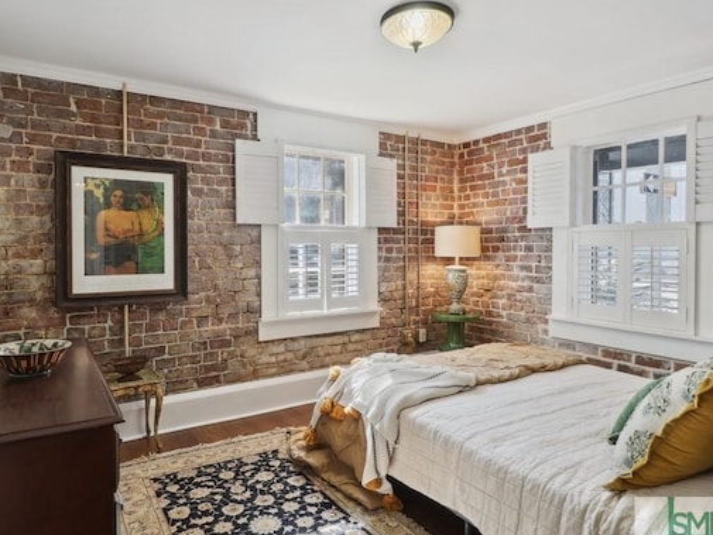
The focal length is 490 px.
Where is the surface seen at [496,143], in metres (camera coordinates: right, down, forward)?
(1.34, -1.20, 4.74)

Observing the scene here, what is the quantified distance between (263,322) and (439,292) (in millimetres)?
1985

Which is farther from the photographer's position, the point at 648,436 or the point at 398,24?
the point at 398,24

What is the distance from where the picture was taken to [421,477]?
223cm

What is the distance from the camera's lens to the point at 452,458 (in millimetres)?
2072

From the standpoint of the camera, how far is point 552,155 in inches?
166

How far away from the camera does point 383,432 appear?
2.39m

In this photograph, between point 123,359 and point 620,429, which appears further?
point 123,359

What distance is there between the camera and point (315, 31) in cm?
259

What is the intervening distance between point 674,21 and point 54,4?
123 inches

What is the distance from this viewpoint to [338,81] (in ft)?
11.1

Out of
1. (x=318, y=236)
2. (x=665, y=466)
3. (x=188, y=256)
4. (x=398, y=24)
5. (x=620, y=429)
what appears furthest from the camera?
(x=318, y=236)

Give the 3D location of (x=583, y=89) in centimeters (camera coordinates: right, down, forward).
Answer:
(168, -132, 368)

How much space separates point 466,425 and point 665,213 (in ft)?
8.30

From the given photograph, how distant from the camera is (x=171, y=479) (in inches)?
108

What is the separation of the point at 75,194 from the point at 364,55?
2073 mm

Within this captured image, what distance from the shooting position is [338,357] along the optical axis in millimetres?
4427

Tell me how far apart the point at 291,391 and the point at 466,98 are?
9.11 feet

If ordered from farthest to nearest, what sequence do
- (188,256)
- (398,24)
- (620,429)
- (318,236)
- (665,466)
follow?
1. (318,236)
2. (188,256)
3. (398,24)
4. (620,429)
5. (665,466)

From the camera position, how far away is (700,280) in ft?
11.2

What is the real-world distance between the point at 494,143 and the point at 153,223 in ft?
10.6

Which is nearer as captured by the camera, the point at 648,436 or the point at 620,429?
the point at 648,436

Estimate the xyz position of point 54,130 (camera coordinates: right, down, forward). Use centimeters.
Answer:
(-200, -90, 307)
